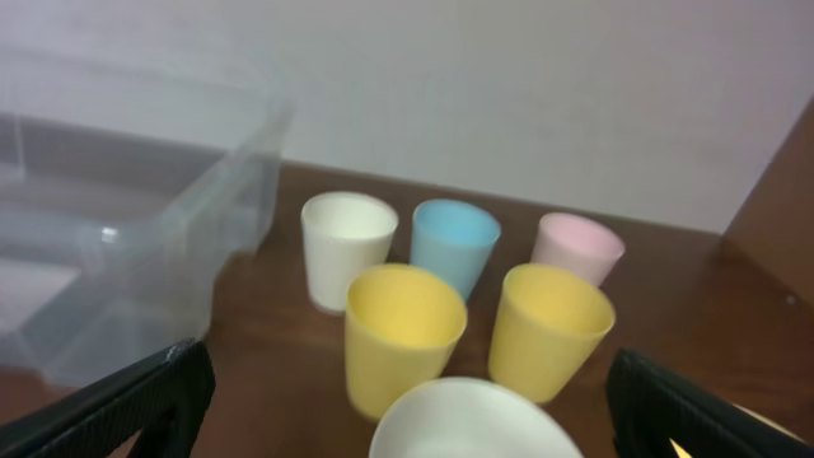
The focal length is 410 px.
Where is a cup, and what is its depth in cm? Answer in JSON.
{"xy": [536, 368], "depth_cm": 28.1}
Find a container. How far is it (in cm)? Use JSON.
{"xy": [140, 152], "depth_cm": 40.5}
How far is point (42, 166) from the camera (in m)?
0.420
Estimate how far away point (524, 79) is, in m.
0.545
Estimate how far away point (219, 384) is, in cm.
27.6
